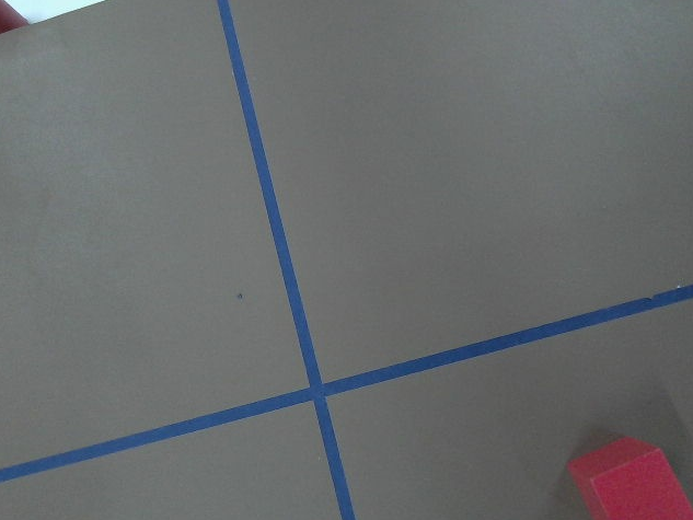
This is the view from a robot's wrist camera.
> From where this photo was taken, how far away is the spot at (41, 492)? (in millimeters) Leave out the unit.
411
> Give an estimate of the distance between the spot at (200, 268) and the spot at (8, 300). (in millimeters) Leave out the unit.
175
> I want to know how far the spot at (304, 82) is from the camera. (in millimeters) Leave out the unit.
451
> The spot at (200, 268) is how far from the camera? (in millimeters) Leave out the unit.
431
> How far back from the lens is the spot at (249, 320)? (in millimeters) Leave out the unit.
420
